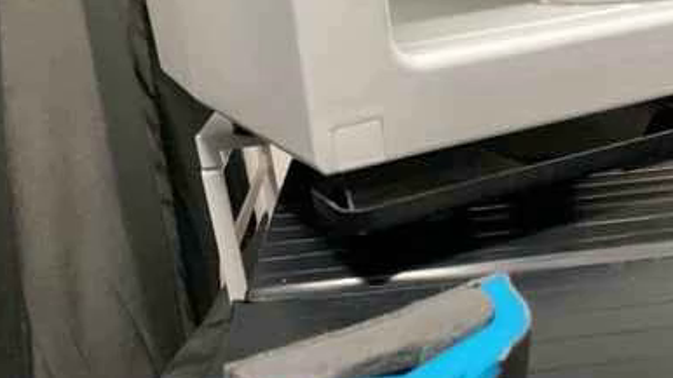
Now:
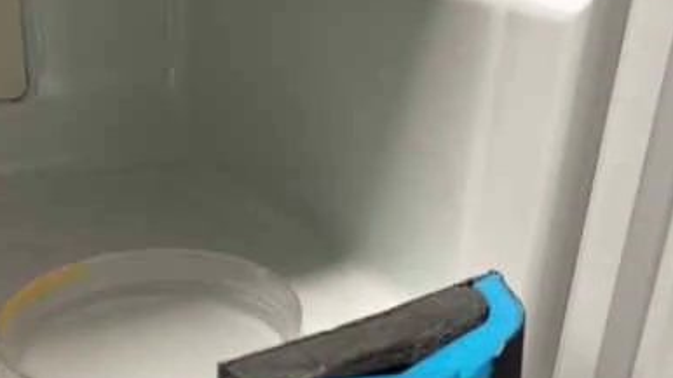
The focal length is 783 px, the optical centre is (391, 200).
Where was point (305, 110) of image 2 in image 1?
out of view
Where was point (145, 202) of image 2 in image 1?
out of view
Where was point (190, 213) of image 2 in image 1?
out of view
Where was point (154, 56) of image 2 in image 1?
out of view
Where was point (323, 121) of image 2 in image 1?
out of view
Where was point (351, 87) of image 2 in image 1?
out of view
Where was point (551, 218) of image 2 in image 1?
out of view
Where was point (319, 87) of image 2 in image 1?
out of view
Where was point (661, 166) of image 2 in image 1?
out of view
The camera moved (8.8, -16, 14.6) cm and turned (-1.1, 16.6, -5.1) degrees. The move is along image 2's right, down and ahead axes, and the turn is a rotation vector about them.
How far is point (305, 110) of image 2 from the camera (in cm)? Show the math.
Same point in image 1: out of view, so can't triangulate
Depth ≈ 35.2 cm
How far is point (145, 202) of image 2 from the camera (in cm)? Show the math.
Same point in image 1: out of view, so can't triangulate
Depth ≈ 38.8 cm
